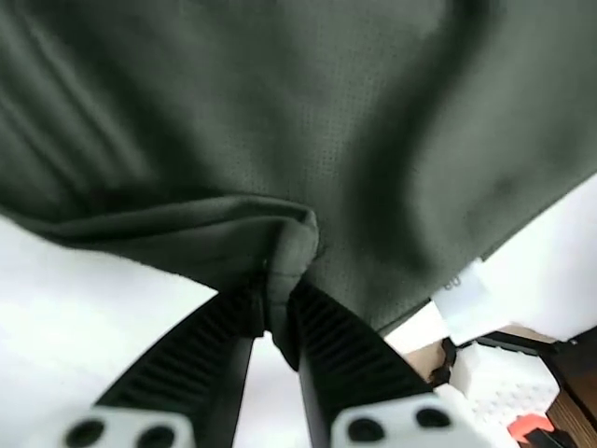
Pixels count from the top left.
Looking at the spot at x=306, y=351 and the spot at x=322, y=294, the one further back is the spot at x=322, y=294.
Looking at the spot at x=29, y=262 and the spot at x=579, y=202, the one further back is the spot at x=579, y=202.
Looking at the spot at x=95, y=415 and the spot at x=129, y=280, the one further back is the spot at x=129, y=280.
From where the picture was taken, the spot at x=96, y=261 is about 0.133 meters away.
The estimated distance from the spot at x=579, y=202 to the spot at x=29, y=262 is 0.186 meters.
